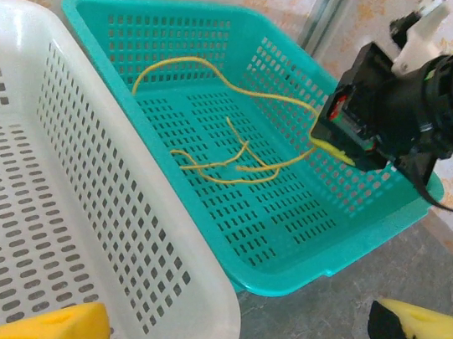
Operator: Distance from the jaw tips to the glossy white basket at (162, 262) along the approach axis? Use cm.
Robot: 9.7
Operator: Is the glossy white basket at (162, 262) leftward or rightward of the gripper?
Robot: left
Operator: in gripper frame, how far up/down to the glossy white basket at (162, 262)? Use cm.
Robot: 5.5 down
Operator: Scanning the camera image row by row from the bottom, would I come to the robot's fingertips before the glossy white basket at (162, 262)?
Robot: yes
